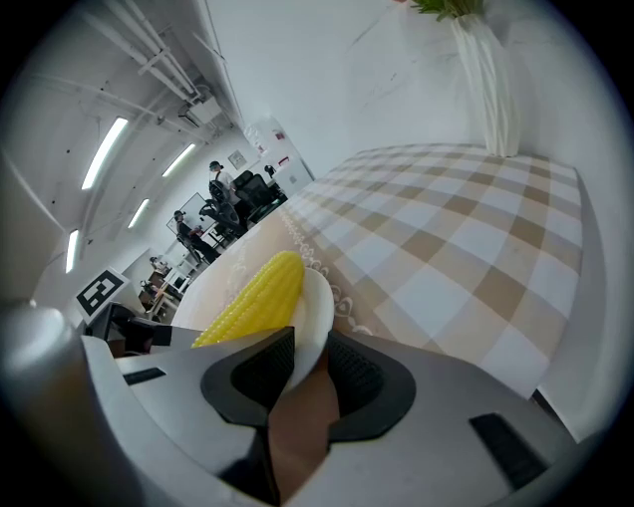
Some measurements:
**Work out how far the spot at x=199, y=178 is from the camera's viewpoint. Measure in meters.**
3.141 m.

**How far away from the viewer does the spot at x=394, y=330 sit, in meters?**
0.089 m.

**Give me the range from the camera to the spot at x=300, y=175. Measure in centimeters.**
128.6 cm.

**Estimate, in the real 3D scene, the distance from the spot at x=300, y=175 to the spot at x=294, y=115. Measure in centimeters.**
58.0 cm.

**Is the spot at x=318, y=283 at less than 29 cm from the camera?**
Yes.

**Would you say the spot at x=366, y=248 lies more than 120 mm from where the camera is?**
Yes.

